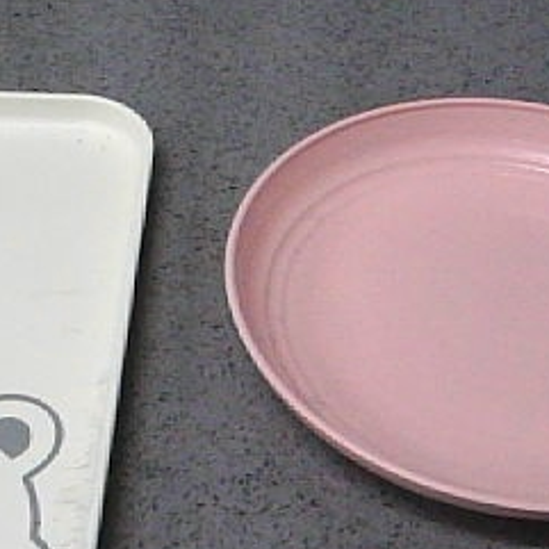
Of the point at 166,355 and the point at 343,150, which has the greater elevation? The point at 343,150.
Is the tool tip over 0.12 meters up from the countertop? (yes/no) Yes.
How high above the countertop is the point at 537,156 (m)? About 0.016 meters.
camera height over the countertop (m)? About 0.297 meters.
